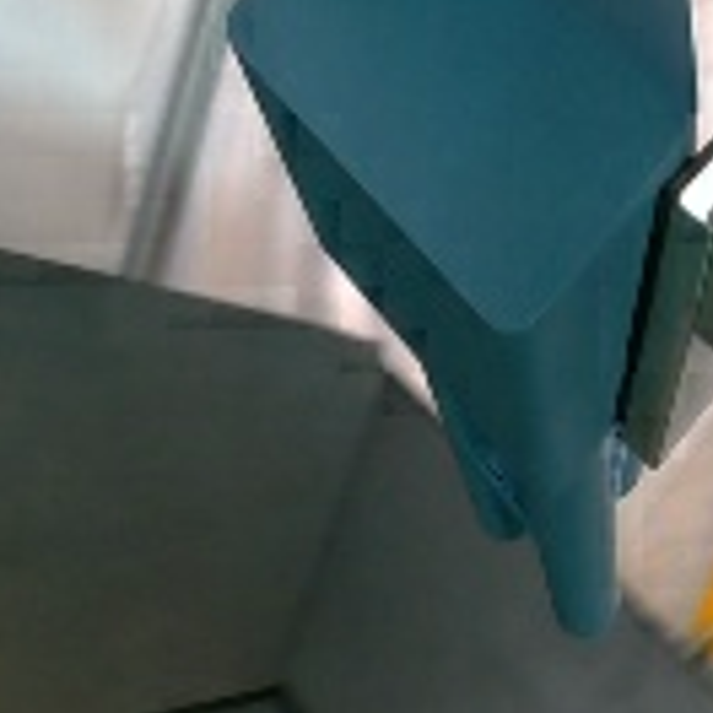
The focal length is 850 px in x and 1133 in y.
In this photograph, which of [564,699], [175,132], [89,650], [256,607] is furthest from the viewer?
[175,132]

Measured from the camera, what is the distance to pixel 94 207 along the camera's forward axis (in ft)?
3.604

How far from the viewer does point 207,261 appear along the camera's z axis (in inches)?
41.01

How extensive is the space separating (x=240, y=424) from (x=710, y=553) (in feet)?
1.191

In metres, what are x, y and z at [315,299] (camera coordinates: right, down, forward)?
(-0.042, -0.046, 0.942)

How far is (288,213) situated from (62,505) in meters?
0.515

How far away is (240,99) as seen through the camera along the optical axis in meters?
1.030

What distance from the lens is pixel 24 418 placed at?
49.7 centimetres

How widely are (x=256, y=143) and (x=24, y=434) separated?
564mm

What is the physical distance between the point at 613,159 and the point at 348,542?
0.550 m

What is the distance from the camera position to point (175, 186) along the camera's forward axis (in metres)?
1.068

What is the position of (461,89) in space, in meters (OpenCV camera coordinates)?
(0.014, -0.027, 0.115)

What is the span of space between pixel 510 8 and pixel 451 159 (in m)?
0.020

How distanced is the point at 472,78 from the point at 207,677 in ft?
1.594

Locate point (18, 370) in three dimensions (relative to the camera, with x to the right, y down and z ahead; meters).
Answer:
(-0.188, 0.007, 0.499)

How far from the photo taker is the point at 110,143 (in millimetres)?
1089

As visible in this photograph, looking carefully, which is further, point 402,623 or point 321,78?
point 402,623

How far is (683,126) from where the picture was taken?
4.21 inches

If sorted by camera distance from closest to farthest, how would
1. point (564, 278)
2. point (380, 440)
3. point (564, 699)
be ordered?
point (564, 278) → point (564, 699) → point (380, 440)

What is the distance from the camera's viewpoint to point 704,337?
117mm

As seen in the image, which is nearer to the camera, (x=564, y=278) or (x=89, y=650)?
(x=564, y=278)

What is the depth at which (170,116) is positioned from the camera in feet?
3.467

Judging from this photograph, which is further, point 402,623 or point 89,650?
point 402,623
